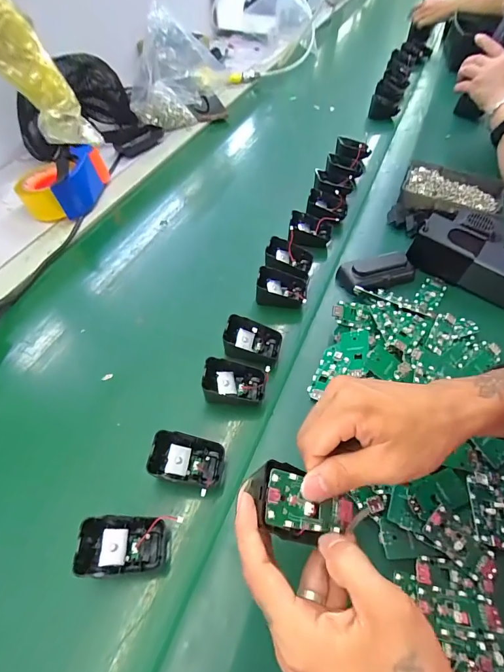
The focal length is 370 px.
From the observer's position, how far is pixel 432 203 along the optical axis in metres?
0.60

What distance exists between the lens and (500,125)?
643 mm

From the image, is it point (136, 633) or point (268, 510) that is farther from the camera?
point (136, 633)

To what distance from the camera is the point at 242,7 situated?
125.0 centimetres

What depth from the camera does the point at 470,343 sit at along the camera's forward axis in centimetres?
46.7

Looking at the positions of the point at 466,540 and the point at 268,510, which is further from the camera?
the point at 466,540

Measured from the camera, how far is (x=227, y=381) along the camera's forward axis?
0.42m

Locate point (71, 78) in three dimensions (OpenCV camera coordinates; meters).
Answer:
(-0.366, -0.523, 0.757)

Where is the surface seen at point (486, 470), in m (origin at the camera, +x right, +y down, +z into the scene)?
(0.235, 0.134, 0.376)

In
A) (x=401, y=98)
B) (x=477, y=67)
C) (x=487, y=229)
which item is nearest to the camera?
(x=487, y=229)

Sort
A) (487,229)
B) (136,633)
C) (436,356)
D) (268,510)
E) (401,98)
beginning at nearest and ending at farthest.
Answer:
(268,510)
(136,633)
(436,356)
(487,229)
(401,98)

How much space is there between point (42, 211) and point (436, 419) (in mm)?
644

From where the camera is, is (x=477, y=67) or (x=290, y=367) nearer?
(x=290, y=367)

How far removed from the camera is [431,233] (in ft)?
1.71

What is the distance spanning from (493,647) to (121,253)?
24.16 inches

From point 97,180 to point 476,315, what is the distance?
2.084ft

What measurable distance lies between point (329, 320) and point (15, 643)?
0.62 metres

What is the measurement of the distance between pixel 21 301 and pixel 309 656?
52.8 centimetres

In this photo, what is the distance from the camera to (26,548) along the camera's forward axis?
558mm

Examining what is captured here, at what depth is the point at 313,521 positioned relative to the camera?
24.1 cm

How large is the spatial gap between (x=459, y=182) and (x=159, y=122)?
622 millimetres

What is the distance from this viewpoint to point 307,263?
54.2 cm

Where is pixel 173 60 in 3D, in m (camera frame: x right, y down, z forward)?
(-0.165, -0.580, 0.787)
